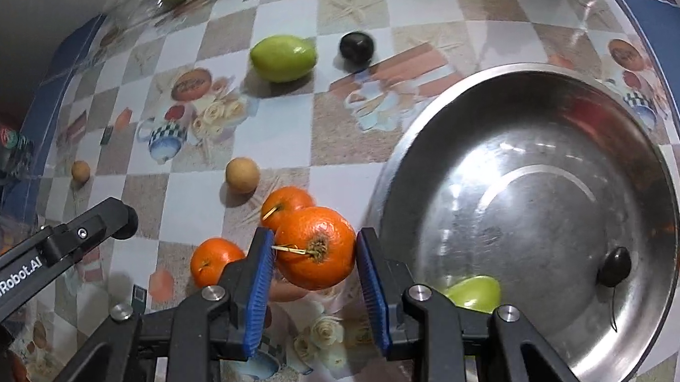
Question: Name the side of the dark plum located at (x=357, y=47) where the green fruit located at (x=475, y=293) isn't, left or right.
Answer: left

Question: One person says the green fruit located at (x=475, y=293) is left of the dark plum located at (x=357, y=47) in the camera view; another says right. Which word did the mistaken person use: left or right?
Answer: left

Question: If a pan meant to centre the steel bowl located at (x=555, y=281) went the right way but far too far, which edge of the view would the steel bowl located at (x=555, y=281) drift toward, right or left?
Answer: left

